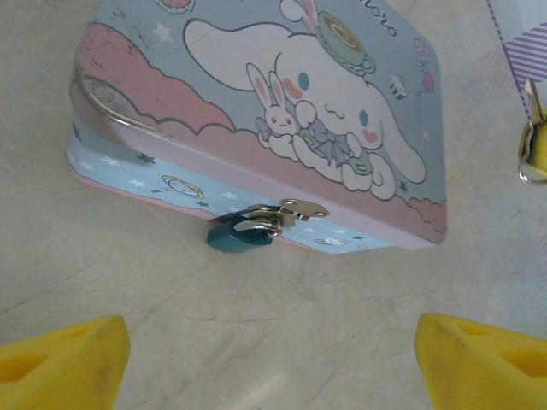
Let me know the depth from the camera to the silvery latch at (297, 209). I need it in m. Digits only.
0.133
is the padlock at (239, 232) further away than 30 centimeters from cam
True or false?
false
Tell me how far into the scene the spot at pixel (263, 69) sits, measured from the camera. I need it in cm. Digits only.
12.1
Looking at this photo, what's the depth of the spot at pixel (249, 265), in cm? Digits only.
18.6
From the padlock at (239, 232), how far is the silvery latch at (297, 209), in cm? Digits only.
3.6
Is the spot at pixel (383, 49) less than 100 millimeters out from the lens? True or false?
false
